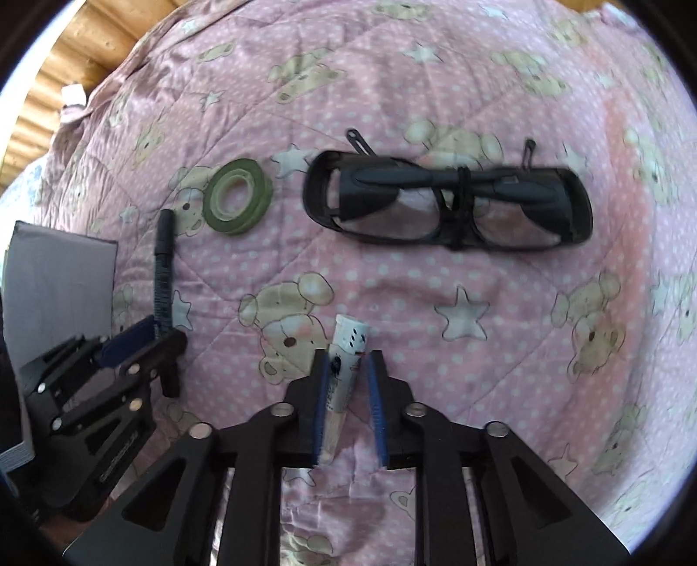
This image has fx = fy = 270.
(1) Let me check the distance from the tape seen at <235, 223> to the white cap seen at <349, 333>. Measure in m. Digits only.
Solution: 0.093
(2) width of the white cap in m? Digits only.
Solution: 0.016
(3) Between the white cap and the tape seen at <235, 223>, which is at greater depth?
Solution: tape
